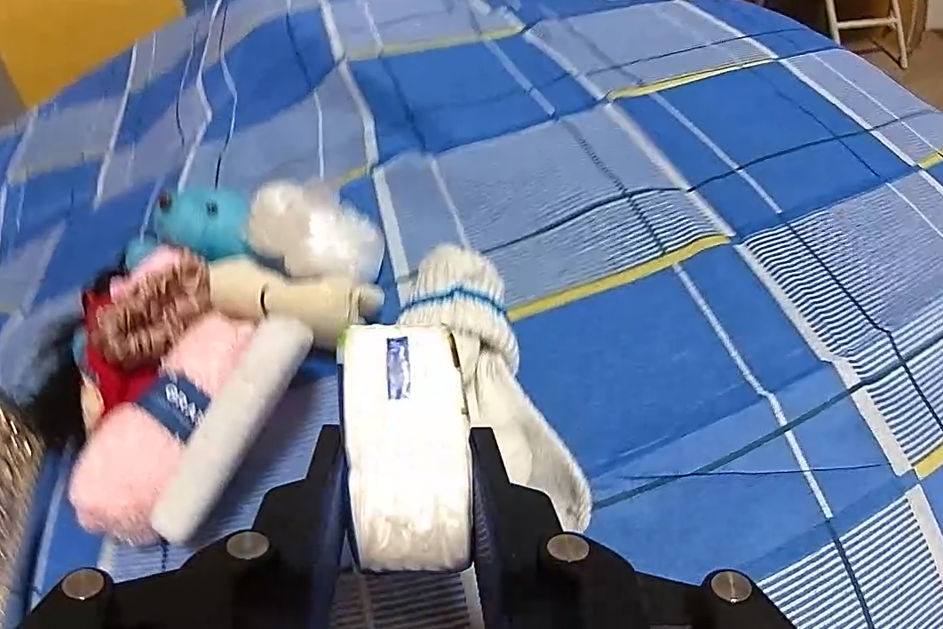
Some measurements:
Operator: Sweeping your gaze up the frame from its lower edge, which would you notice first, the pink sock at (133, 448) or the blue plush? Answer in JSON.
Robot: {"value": "the pink sock"}
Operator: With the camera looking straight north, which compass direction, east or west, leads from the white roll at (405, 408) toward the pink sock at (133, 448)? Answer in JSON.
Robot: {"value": "west"}
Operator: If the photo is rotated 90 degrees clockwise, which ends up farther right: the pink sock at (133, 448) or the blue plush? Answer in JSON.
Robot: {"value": "the blue plush"}
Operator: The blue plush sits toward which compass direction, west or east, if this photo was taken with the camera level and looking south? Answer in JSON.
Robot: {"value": "east"}
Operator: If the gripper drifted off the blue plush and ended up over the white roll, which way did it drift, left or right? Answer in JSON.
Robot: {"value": "right"}
